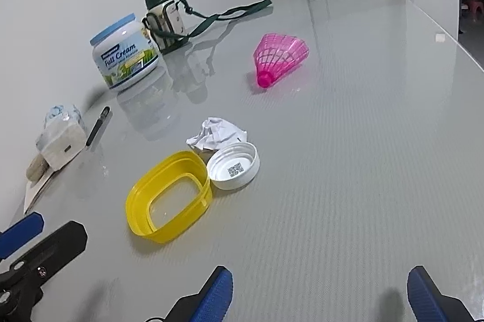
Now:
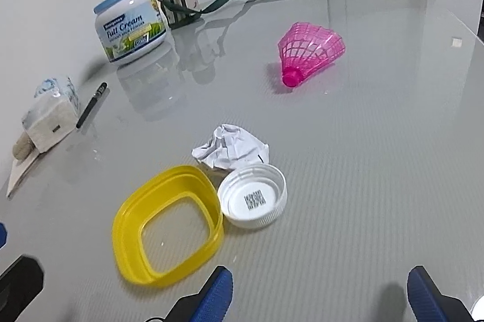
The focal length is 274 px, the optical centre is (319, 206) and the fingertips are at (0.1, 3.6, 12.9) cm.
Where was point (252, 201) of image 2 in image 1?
[233, 171]
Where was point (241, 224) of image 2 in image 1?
[225, 186]
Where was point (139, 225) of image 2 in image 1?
[147, 201]
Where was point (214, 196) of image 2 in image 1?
[204, 171]
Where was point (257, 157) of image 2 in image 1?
[237, 140]
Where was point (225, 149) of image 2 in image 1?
[211, 135]
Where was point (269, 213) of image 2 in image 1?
[248, 178]
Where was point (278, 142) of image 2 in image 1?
[262, 140]
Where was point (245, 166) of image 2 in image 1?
[227, 146]
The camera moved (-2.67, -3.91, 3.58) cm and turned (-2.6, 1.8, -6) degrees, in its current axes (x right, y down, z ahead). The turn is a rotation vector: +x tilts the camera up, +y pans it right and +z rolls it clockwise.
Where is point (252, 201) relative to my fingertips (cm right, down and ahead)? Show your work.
In image 1: (233, 171)
Lens distortion: small
Corrected for the turn = (233, 171) rotated by (2.6, -1.8, 6) degrees = (228, 148)
Shift in y = 148 - 201 = -53 px
Pixels from centre = 148 - 206 = -58 px
Depth = (focal length × move down - pixels from centre × move ahead) / shift = (274 × (-3.91) - (-58) × 3.58) / (-53) = (-1071.34 - (-207.64)) / (-53) = -863.7 / (-53) = 16.3 cm
Right of the camera = (x - centre x) × depth / focal length = (252 - 319) × 16.3 / 274 = -4.0 cm
Down from the camera = (y - centre y) × depth / focal length = (201 - 206) × 16.3 / 274 = -0.3 cm
Offset = (right, down, depth) - fingertips = (-4.0, -0.3, 16.3) - (0.1, 3.6, 12.9) = (-4.1, -3.9, 3.4) cm
Between the fingers? no
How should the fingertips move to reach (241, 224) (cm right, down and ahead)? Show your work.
In image 1: (225, 186)
Lens distortion: small
Corrected for the turn = (225, 186) rotated by (2.6, -1.8, 6) degrees = (218, 163)
Shift in y = 163 - 224 = -61 px
Pixels from centre = 163 - 206 = -43 px
Depth = (focal length × move down - pixels from centre × move ahead) / shift = (274 × (-3.91) - (-43) × 3.58) / (-61) = (-1071.34 - (-153.94)) / (-61) = -917.4 / (-61) = 15.0 cm
Right of the camera = (x - centre x) × depth / focal length = (241 - 319) × 15.0 / 274 = -4.3 cm
Down from the camera = (y - centre y) × depth / focal length = (224 - 206) × 15.0 / 274 = 1.0 cm
Offset = (right, down, depth) - fingertips = (-4.3, 1.0, 15.0) - (0.1, 3.6, 12.9) = (-4.4, -2.6, 2.1) cm
Between the fingers? no
